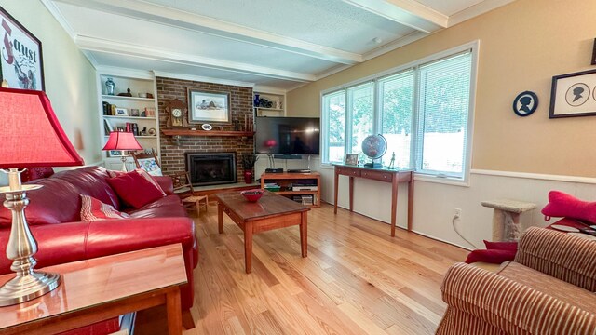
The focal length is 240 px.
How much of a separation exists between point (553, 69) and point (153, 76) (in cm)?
516

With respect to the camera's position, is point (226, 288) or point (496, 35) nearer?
point (226, 288)

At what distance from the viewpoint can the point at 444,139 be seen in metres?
2.64

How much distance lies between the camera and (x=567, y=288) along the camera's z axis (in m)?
1.02

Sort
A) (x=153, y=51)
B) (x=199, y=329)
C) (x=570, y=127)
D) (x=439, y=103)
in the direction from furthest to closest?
(x=153, y=51) > (x=439, y=103) > (x=570, y=127) > (x=199, y=329)

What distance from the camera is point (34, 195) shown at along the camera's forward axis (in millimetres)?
1153

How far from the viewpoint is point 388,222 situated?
323cm

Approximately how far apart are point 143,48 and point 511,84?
416 centimetres

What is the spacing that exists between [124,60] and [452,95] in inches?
175

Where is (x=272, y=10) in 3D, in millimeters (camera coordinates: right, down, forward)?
(-249, -1525, 2363)

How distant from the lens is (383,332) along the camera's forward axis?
4.59 ft

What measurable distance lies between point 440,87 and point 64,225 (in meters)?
3.23

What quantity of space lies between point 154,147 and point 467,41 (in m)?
4.90

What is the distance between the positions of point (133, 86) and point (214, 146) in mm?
1717

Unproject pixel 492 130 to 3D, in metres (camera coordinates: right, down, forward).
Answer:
(1.79, -0.34, 2.24)

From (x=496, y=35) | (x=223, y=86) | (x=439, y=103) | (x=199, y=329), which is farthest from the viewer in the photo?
(x=223, y=86)

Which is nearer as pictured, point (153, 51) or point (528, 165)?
point (528, 165)

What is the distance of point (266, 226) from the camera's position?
6.88ft

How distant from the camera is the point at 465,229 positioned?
2.46 metres

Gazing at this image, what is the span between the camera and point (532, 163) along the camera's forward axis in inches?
79.2

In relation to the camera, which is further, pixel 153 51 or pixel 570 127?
pixel 153 51

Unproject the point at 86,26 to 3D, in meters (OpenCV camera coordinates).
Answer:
(-2.36, -1.57, 2.71)

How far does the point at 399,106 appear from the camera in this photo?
3096mm
